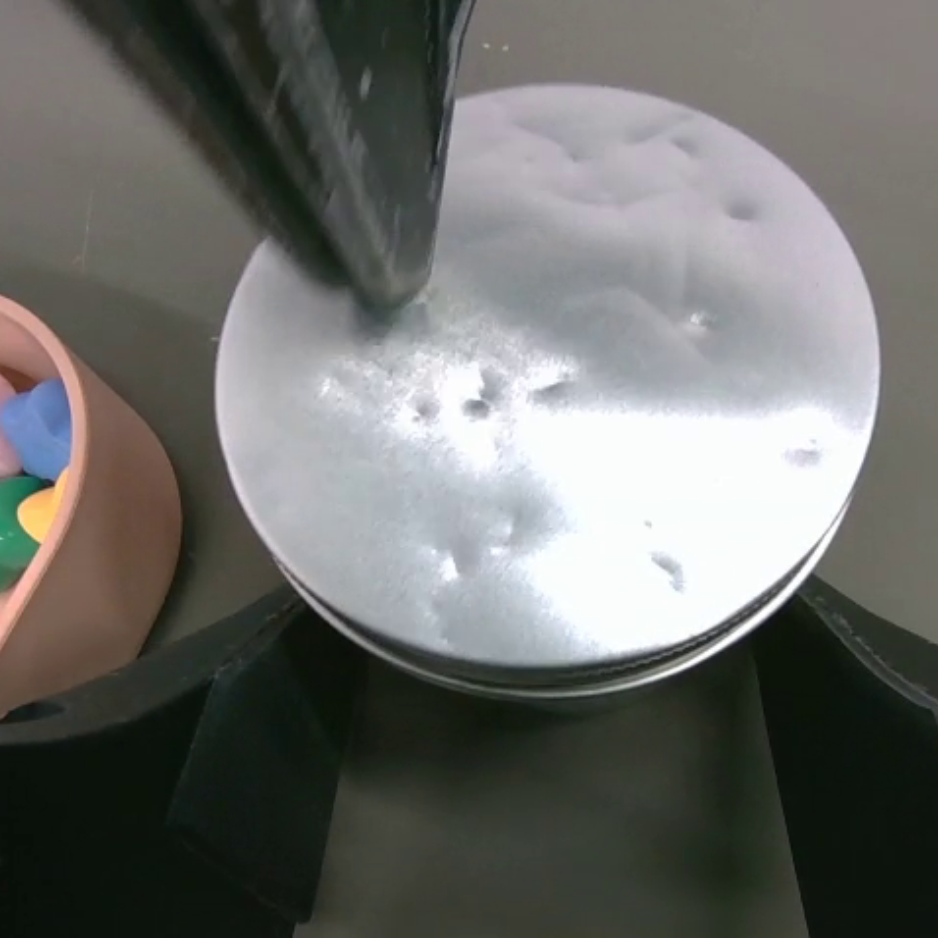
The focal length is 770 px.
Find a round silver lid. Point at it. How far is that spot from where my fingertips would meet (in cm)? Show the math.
Where the fingertips would meet: at (556, 571), depth ~ 14.9 cm
Round silver lid: at (566, 466), depth ~ 8.5 cm
Forward = object depth - fingertip depth = 8.5 - 14.9 = -6.4 cm
Right of the fingertips ~ 0.1 cm
Down from the fingertips ~ -2.0 cm
Total distance = sqrt(forward**2 + right**2 + down**2) = sqrt((-6.4)**2 + 0.1**2 + (-2.0)**2) = 6.7 cm
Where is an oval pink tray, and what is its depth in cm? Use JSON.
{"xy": [77, 617], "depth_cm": 12.0}
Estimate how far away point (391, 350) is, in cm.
9.1
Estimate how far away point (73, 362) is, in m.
0.124
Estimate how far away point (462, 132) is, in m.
0.104
